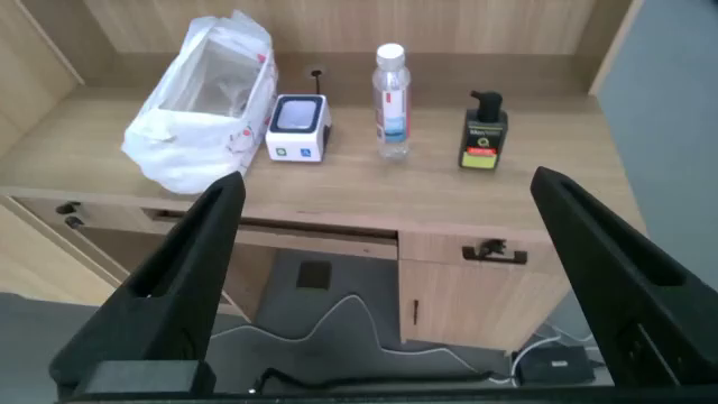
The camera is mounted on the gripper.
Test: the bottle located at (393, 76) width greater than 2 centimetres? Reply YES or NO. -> YES
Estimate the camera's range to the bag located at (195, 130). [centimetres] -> 56.2 centimetres
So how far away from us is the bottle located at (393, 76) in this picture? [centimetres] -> 52.3 centimetres
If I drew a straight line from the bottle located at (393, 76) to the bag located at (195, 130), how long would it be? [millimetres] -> 310 millimetres
